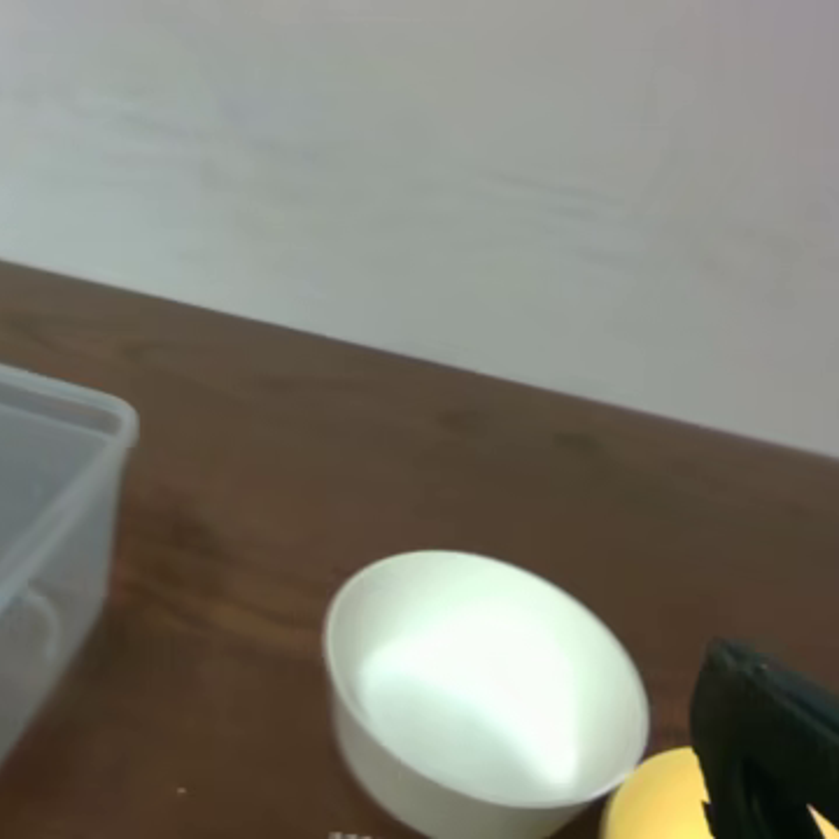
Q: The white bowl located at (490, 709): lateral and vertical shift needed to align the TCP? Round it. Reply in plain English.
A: Move 7 cm to the right and 18 cm down to align with the white bowl located at (490, 709).
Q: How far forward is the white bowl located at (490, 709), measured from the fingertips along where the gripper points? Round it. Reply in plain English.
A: 17 cm in the pointing direction.
